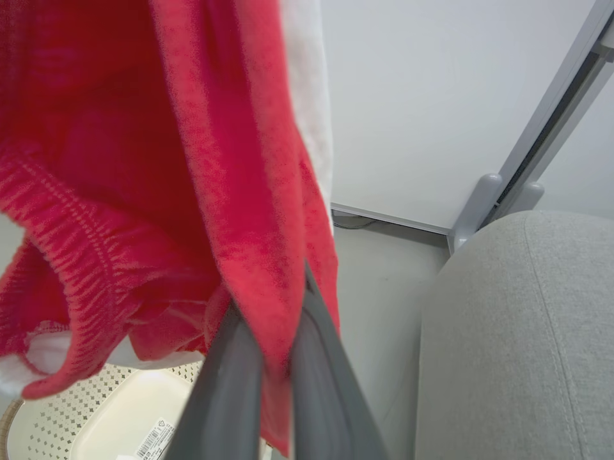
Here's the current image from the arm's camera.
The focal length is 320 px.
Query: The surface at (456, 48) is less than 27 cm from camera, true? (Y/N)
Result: N
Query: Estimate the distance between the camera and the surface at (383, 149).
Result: 66.1 cm
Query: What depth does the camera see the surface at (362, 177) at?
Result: 71.7 cm
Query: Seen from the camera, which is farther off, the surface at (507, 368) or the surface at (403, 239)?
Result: the surface at (403, 239)
